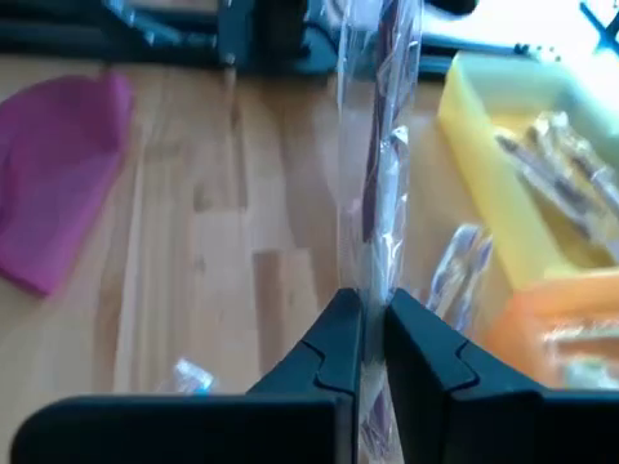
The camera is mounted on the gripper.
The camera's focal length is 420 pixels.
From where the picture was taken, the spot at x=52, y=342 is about 10.4 inches away.
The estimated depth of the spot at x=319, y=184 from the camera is 14.6 inches.
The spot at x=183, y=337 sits 10.9 inches from the camera.
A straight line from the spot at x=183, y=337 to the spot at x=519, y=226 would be 10.3 inches long.
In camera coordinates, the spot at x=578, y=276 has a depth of 10.6 inches.
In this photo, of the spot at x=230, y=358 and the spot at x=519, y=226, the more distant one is the spot at x=519, y=226.
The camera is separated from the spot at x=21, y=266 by 10.6 inches.
